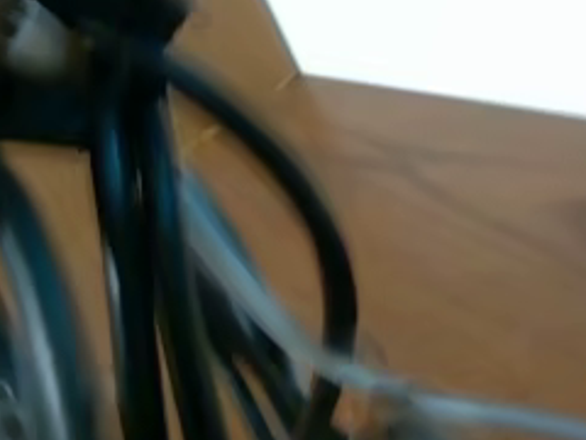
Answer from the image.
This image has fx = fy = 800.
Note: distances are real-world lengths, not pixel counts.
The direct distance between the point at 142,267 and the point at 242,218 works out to 67.9 centimetres.
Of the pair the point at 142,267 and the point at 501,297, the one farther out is the point at 501,297.
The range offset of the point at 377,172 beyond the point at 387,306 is 16.1 centimetres.
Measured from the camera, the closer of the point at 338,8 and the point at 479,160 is the point at 479,160.
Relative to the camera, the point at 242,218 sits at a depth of 77.0 centimetres.
